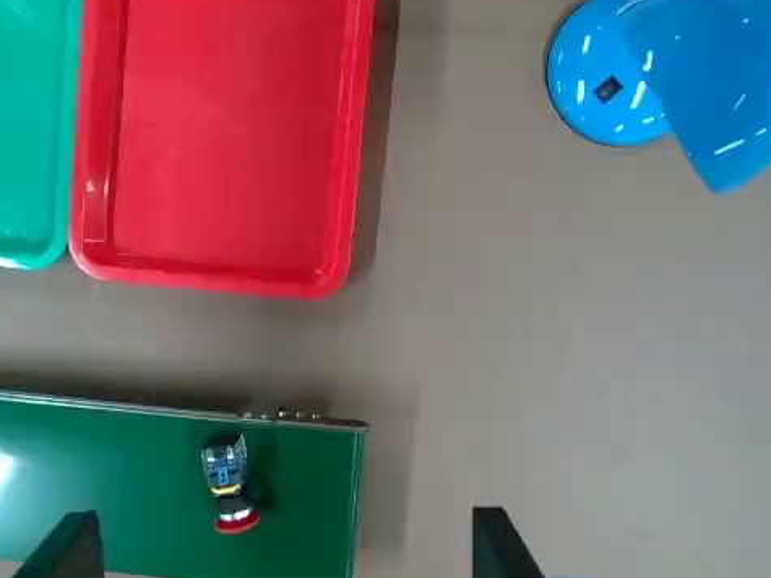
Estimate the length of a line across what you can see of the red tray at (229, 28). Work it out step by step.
Physical size ≈ 26.1 cm
Edge pixels: (80, 91), (363, 116)
Apparent size = √((363 - 80)² + (116 - 91)²) = 284 px
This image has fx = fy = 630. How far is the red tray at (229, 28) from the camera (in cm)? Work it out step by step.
Depth = focal length × physical size / apparent size = 630 × 26.1 / 284 = 57.9 cm
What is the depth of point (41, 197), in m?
0.611
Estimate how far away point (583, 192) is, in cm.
58.7
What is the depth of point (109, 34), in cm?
58.5
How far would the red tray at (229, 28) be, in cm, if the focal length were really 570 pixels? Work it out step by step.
Depth = focal length × physical size / apparent size = 570 × 26.1 / 284 = 52.4 cm
